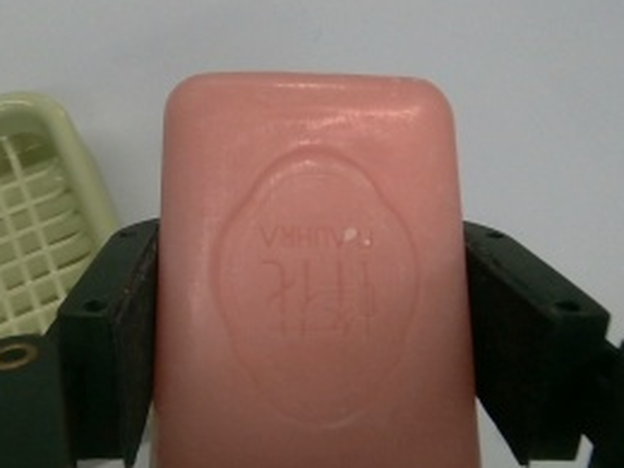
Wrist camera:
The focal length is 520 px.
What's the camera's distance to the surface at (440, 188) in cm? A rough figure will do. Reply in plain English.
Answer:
9 cm.
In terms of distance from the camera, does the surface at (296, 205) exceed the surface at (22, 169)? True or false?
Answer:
False.
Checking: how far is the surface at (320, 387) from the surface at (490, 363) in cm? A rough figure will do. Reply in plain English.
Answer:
Estimated: 3 cm.
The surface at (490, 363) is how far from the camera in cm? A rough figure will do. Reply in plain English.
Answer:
Around 8 cm.
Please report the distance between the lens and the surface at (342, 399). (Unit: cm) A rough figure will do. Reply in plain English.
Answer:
Depth: 8 cm.
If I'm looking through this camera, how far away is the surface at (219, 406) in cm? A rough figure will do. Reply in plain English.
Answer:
It's roughly 7 cm from the lens.
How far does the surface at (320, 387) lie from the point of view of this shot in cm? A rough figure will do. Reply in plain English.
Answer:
It's 8 cm away.
